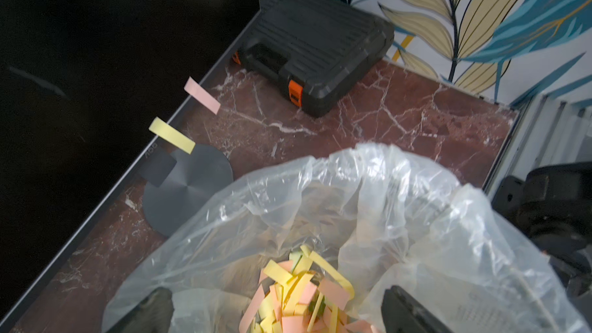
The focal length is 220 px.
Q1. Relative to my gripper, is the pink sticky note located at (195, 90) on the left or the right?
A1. Left

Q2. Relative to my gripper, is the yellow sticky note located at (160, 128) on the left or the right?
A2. Left

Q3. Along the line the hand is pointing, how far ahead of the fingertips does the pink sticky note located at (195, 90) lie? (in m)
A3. 0.296 m

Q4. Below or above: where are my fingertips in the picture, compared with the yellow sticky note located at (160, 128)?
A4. Below

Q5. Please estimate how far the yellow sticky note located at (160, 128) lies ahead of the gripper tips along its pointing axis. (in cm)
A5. 24.1 cm

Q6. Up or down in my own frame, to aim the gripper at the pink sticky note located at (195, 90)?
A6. Up

